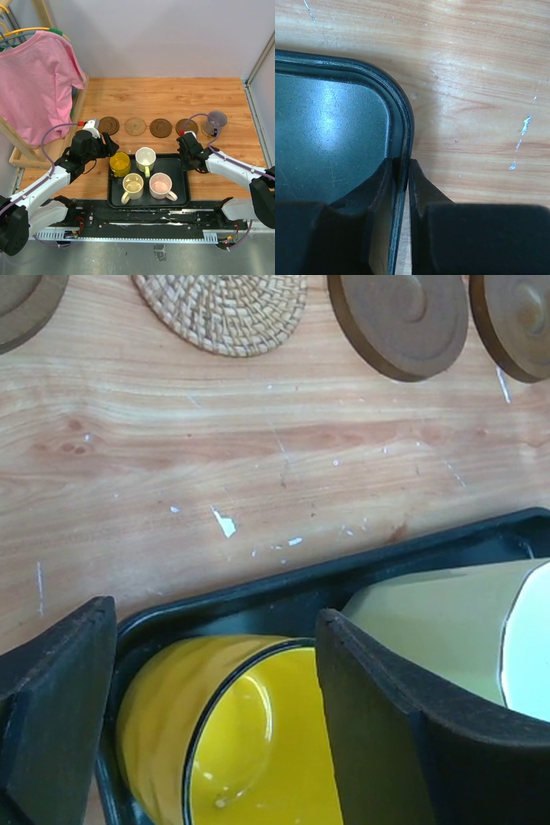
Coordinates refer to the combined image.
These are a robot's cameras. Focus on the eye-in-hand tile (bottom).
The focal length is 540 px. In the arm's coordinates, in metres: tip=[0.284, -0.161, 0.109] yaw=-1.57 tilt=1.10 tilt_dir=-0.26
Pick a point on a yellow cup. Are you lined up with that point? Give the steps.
Yellow cup: at (229, 766)
Spot straight below the gripper: (129, 621)
Error right in the image ≈ 0.055 m
Error up in the image ≈ -0.063 m
Image right, in the arm's axes = (cos(yaw), sin(yaw)) = (cos(-1.57), sin(-1.57)) = (0.001, -1.000)
Image up, in the arm's axes = (-sin(yaw), cos(yaw)) = (1.000, 0.001)
Move = error right × image right + error up × image up = 0.055 × (0.001, -1.000) + (-0.063) × (1.000, 0.001) = (-0.063, -0.055) m
Target = tip + move = (0.284, -0.161) + (-0.063, -0.055) = (0.221, -0.216) m
Length of the move = √((-0.063)² + (-0.055)²) = 0.084 m
Lined up (within 0.02 m)? 0.084 ≥ 0.02, so no
